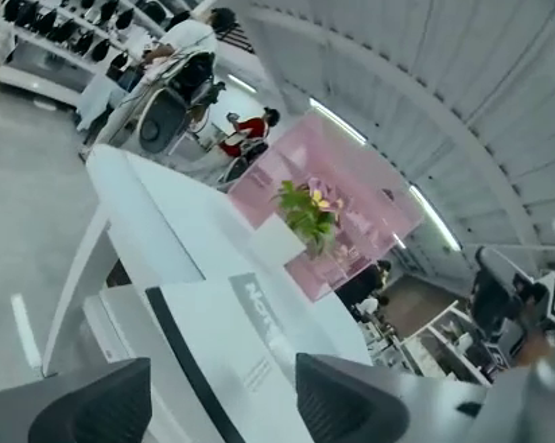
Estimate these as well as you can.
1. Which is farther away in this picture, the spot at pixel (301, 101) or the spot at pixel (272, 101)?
spot at pixel (272, 101)
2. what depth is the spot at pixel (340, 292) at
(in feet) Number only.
11.4
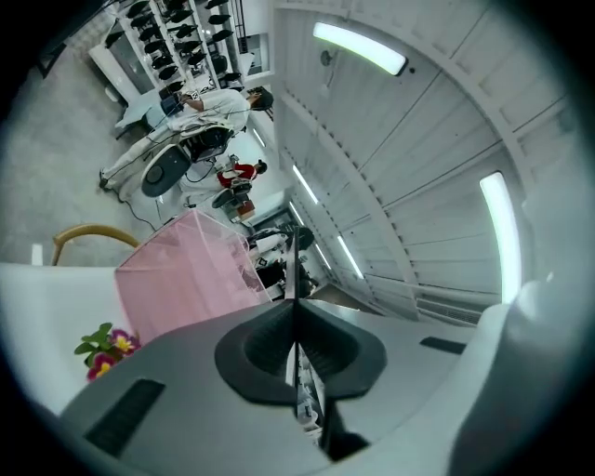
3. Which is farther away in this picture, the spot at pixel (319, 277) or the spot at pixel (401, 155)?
spot at pixel (319, 277)
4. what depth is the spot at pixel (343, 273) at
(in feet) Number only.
17.2
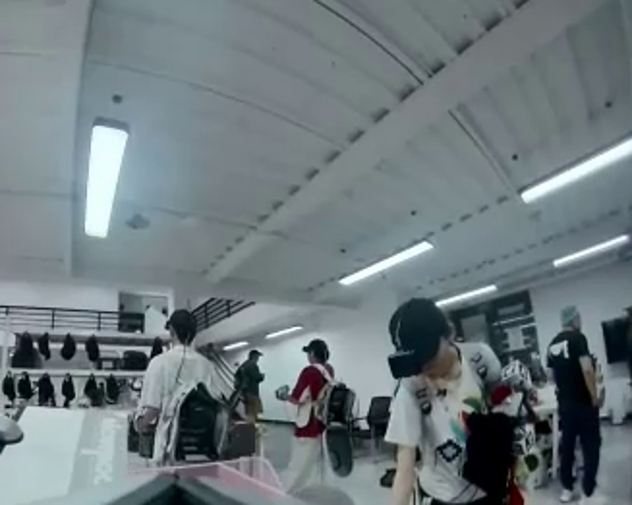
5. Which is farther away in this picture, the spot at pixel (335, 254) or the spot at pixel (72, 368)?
spot at pixel (335, 254)
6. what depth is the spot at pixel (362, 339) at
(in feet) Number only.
16.5
